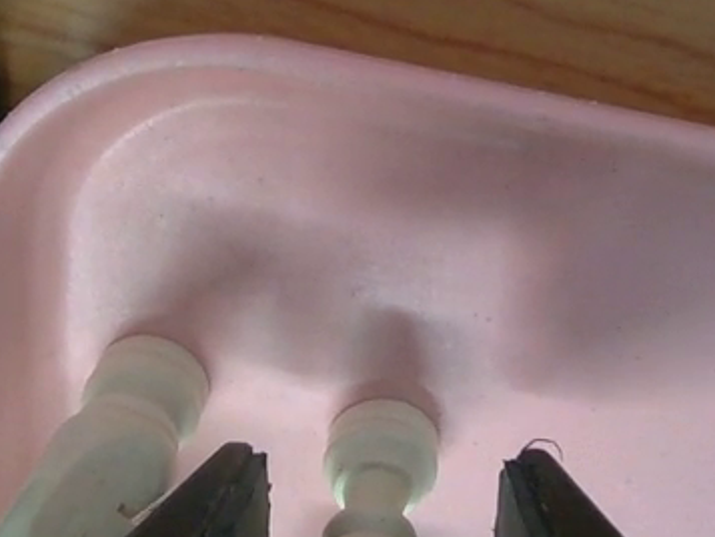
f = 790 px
(1) What is the depth value of the point at column 443, row 147? Report lengths in centimeters. No need to be exact. Say it as you would aloud.
Solution: Nine centimetres.
(2) Camera-to-point at column 175, row 81 range? Report lengths in centimeters. No need to be exact. Say it as you would aloud.
Solution: Eight centimetres.
(3) The point at column 357, row 193 is how far from the camera? Report lengths in centimeters. No need to be exact. Say it as you would aloud.
Solution: Nine centimetres.
